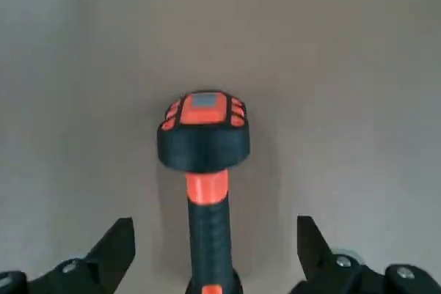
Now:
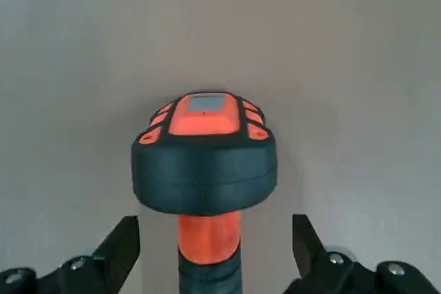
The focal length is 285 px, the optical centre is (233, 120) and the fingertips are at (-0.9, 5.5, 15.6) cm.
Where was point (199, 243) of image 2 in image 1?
[200, 190]
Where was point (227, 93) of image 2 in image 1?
[220, 92]
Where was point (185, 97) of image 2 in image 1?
[189, 95]
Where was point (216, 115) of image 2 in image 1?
[211, 110]
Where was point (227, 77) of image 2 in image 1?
[221, 79]
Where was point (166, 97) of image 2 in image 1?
[175, 95]
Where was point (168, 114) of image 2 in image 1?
[178, 109]
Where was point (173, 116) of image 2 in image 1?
[182, 111]
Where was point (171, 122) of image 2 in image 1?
[181, 115]
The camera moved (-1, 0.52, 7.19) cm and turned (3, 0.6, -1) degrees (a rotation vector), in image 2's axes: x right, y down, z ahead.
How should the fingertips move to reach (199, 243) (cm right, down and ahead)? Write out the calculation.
In image 1: (200, 190)
Lens distortion: small
Without the rotation = (200, 190) rotated by (-3, -0.6, 1) degrees = (195, 206)
Parallax in y = 206 - 243 = -37 px
Pixels from centre = 206 - 120 = 86 px
Depth = (focal length · move down - pixels from centre · move ahead) / parallax = (285 · 0.52 - 86 · 7.19) / (-37) = (148.2 - 618.34) / (-37) = -470.14 / (-37) = 12.7 cm
Right of the camera = (x - centre x) · depth / focal length = (199 - 233) · 12.7 / 285 = -1.5 cm
Down from the camera = (y - centre y) · depth / focal length = (243 - 120) · 12.7 / 285 = 5.5 cm
Offset = (right, down, depth) - fingertips = (-1.5, 5.5, 12.7) - (-0.9, 5.5, 15.6) = (-0.6, 0.0, -2.9) cm
Would the fingertips close on that exact spot? maybe
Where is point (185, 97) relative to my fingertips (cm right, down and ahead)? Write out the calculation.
In image 1: (189, 95)
Lens distortion: small, but the shift is too small to rely on once the turn is undone
Depth by eye ≈ 17.5 cm
Right of the camera = (x - centre x) · depth / focal length = (185 - 233) · 17.5 / 285 = -2.9 cm
Down from the camera = (y - centre y) · depth / focal length = (97 - 120) · 17.5 / 285 = -1.4 cm
Offset = (right, down, depth) - fingertips = (-2.9, -1.4, 17.5) - (-0.9, 5.5, 15.6) = (-2.0, -6.9, 1.9) cm
Would the fingertips close on that exact spot? no
